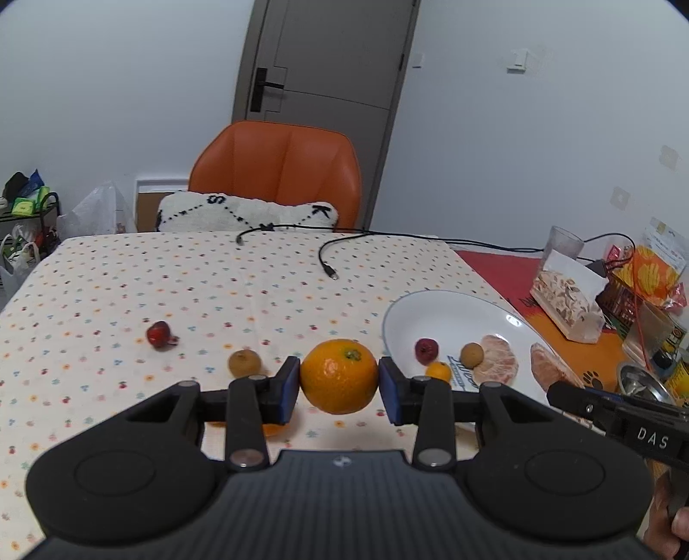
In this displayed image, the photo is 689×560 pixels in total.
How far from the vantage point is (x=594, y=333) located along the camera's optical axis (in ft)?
1.340

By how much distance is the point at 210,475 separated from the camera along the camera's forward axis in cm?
5.1

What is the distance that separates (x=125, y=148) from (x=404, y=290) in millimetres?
1623

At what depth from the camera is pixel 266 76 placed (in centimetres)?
132.7

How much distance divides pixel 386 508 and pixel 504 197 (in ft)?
3.923

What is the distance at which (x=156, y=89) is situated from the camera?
3.833 feet

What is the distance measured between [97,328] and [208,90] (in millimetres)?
1507

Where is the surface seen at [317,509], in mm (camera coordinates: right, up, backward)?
(-4, -38, -46)

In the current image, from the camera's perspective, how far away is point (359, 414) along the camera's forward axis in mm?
250

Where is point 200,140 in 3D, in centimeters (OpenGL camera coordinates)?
(-72.3, 75.8, -140.8)

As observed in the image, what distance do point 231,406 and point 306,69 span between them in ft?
5.707

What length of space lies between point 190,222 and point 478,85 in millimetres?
1203

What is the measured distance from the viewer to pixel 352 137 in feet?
5.451

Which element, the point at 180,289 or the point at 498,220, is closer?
the point at 180,289

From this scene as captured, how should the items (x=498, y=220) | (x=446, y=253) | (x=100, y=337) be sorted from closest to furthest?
1. (x=100, y=337)
2. (x=446, y=253)
3. (x=498, y=220)

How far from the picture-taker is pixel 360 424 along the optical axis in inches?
9.49

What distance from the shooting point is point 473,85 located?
3.518 feet

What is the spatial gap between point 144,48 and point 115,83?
22.5cm

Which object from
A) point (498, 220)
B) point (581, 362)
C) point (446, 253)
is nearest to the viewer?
point (581, 362)

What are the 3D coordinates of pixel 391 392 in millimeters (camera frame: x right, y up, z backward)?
(19, -40, -117)

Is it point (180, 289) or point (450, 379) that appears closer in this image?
point (450, 379)

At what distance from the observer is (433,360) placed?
0.305m
